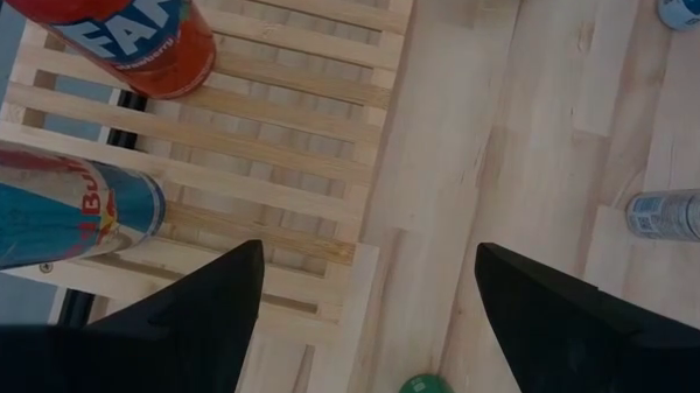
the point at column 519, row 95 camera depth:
433 mm
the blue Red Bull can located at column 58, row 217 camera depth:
149 mm
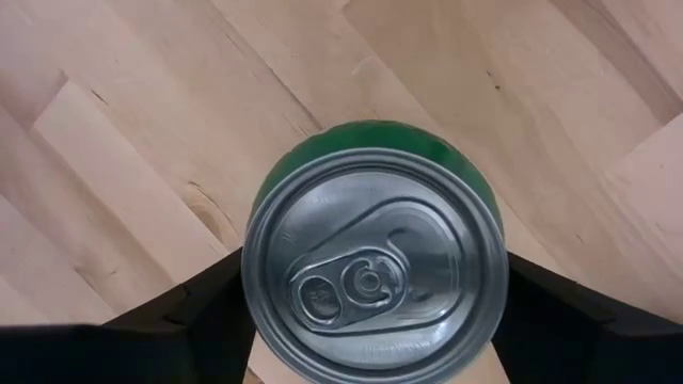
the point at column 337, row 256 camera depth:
80 mm
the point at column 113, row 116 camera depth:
202 mm
